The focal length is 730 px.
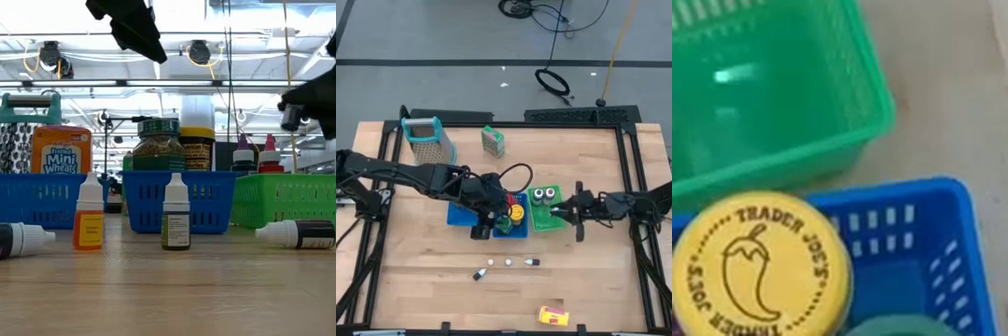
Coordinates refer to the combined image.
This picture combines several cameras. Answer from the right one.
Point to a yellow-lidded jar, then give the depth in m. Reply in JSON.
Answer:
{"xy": [760, 276], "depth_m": 0.193}

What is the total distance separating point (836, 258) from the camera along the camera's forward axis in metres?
0.194

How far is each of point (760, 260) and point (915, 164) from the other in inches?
5.45

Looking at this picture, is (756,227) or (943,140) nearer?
(756,227)

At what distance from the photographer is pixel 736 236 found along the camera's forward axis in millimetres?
198

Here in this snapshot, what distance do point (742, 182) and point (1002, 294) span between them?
116 millimetres

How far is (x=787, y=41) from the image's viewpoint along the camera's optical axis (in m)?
0.342

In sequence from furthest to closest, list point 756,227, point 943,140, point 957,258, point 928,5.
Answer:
point 928,5, point 943,140, point 957,258, point 756,227

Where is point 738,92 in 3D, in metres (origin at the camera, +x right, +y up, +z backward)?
(-0.046, 0.033, -0.334)

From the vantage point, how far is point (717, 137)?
326mm

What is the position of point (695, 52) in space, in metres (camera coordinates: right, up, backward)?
(-0.067, 0.053, -0.342)

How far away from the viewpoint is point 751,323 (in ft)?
0.614

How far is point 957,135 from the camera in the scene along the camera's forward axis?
324mm

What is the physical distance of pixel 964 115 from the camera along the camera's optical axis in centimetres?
32.7

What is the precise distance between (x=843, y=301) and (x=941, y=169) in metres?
0.137

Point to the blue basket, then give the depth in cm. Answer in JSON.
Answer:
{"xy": [959, 225], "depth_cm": 25.2}

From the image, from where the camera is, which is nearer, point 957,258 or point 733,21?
point 957,258

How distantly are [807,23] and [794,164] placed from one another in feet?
0.319

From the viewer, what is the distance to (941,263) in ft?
0.915
